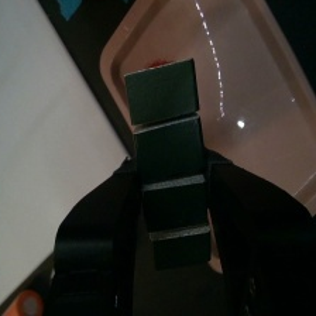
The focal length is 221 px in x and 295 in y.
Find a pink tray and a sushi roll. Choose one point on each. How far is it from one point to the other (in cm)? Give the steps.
Pink tray: at (260, 68), depth ≈ 22.0 cm
Sushi roll: at (169, 138), depth ≈ 10.7 cm
Gap across the image ≈ 10.8 cm
Depth gap = 22.0 - 10.7 = 11.3 cm
Total distance = sqrt(gap across the image^2 + depth gap^2) = sqrt(10.8^2 + 11.3^2) = 15.6 cm
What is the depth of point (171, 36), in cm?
23.0
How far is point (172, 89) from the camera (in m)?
0.104
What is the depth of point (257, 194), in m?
0.086
